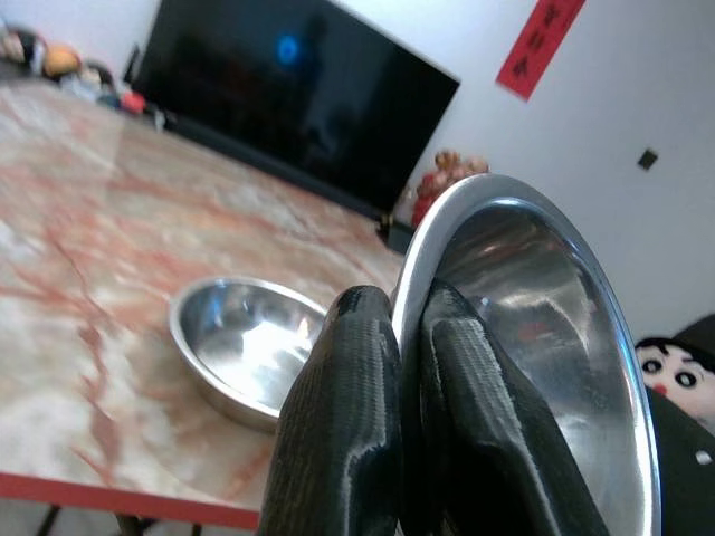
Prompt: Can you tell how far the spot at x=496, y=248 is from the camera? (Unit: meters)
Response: 0.147 m.

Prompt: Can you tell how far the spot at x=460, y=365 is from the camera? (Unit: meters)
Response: 0.064 m.

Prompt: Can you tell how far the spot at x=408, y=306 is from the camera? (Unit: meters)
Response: 0.081 m.

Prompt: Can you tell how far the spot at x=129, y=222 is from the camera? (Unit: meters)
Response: 0.493 m.

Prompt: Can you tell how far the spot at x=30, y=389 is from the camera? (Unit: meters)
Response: 0.256 m.

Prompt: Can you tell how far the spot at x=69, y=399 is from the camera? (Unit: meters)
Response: 0.261 m.

